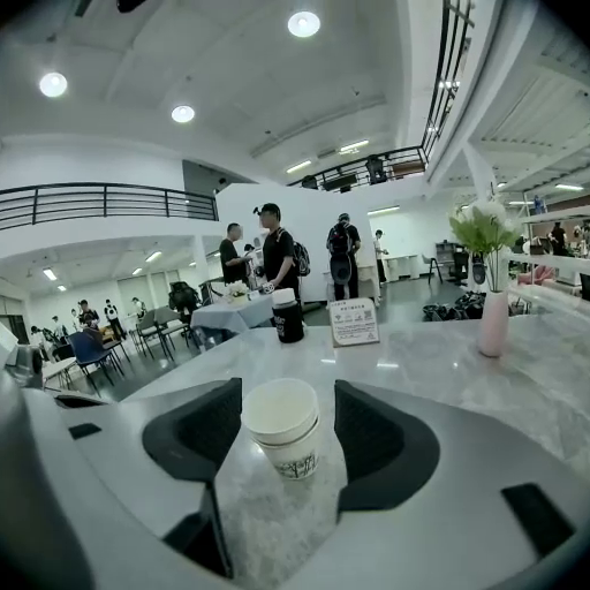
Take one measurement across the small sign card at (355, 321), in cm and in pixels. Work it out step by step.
Real span ≈ 12.0 cm
Edge pixels: (330, 324), (376, 319)
Apparent span = √((376 - 330)² + (324 - 319)²) = 46 px
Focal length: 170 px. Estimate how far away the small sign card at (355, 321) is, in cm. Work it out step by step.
Depth = focal length × real span / apparent span = 170 × 12.0 / 46 = 44.3 cm
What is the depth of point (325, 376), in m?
0.33
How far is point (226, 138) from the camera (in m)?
4.24
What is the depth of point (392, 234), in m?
4.33
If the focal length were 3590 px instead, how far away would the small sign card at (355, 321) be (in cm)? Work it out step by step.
Depth = focal length × real span / apparent span = 3590 × 12.0 / 46 = 936.5 cm
